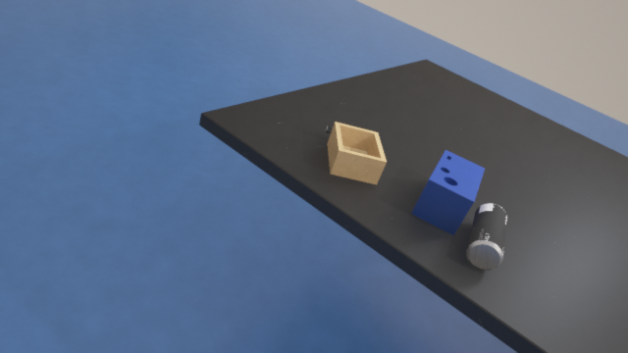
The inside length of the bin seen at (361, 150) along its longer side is 9 centimeters.
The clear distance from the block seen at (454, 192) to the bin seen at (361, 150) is 8 centimeters.
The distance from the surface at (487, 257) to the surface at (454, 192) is 11 centimeters.
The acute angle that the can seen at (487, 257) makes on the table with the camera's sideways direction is 65°.
